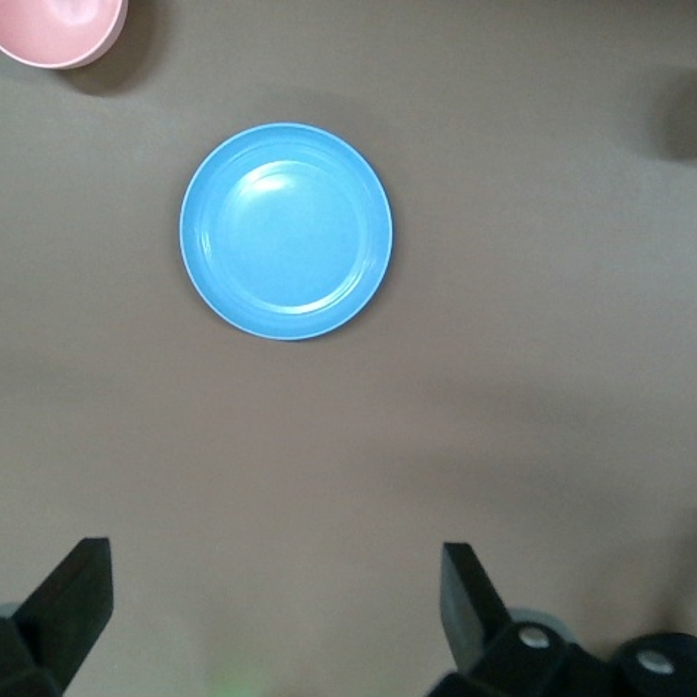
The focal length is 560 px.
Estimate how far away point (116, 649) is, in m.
0.660
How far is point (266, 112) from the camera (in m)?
0.523
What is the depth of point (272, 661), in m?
0.654
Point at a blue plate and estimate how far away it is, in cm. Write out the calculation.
Location: (285, 231)
Endpoints: (286, 124), (286, 340)
Size in pixels = 340 − 124 = 216 px
Physical size ≈ 20.1 cm
Depth = focal length × physical size ÷ size in pixels = 560 × 20.1 ÷ 216 = 52.1 cm
